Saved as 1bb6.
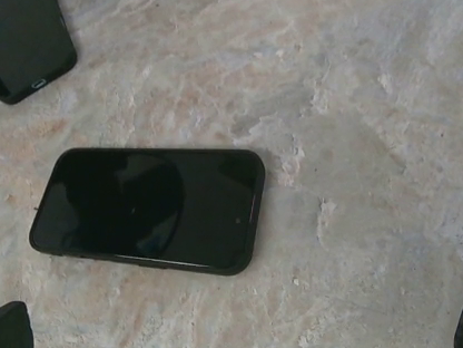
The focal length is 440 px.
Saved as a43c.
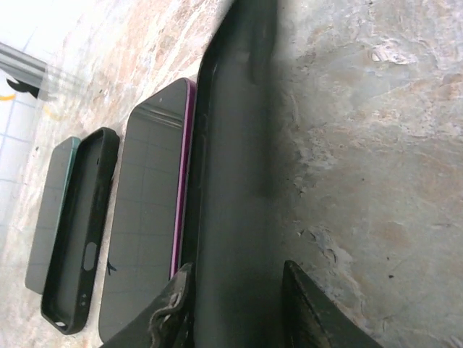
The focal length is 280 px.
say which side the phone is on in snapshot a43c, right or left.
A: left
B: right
A: left
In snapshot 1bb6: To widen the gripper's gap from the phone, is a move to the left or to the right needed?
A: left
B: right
B: right
